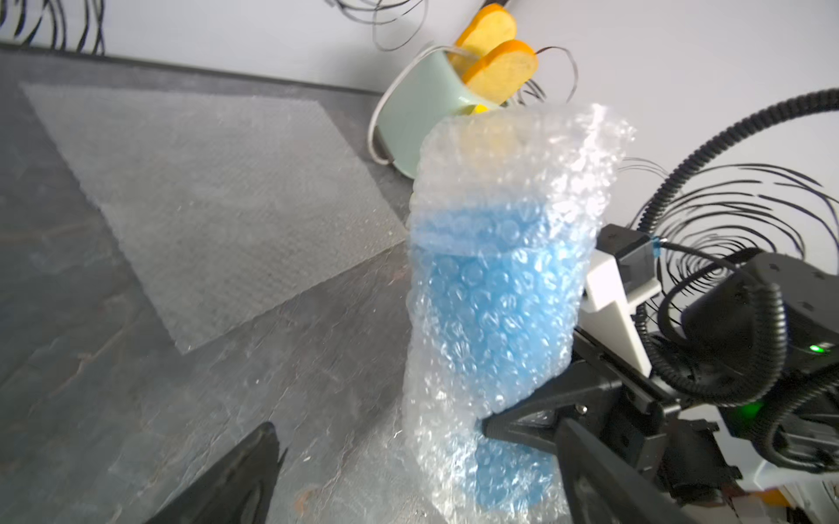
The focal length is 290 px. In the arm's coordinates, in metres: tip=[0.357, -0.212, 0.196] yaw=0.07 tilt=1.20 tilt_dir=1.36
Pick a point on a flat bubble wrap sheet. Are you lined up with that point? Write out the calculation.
Flat bubble wrap sheet: at (204, 194)
Where the gripper would land if it went straight down: (268, 469)
Offset right in the picture ≈ -0.121 m
Offset up in the picture ≈ 0.209 m
Picture right, in the arm's axes = (cos(yaw), sin(yaw)) = (cos(0.07), sin(0.07)) = (0.998, 0.070)
Picture up, in the arm's axes = (-sin(yaw), cos(yaw)) = (-0.070, 0.998)
Move = offset right × picture right + offset up × picture up = -0.121 × (0.998, 0.070) + 0.209 × (-0.070, 0.998) = (-0.135, 0.200) m
Goal = tip + move = (0.357, -0.212) + (-0.135, 0.200) = (0.222, -0.012) m
Distance to move = √((-0.135)² + 0.200²) = 0.241 m
Lined up (within 0.02 m)? 0.241 ≥ 0.02, so no
